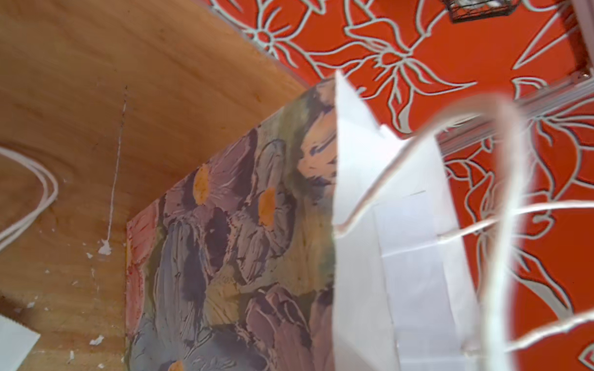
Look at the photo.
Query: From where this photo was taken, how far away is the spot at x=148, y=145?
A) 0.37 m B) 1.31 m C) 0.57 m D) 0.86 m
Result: A)
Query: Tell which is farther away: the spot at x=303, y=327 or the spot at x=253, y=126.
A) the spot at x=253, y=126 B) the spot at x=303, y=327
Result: A)
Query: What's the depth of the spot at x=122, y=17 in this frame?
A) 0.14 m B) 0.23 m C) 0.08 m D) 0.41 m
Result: D)
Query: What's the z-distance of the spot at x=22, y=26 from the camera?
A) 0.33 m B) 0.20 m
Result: A)
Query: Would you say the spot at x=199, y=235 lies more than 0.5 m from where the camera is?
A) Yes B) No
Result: B)
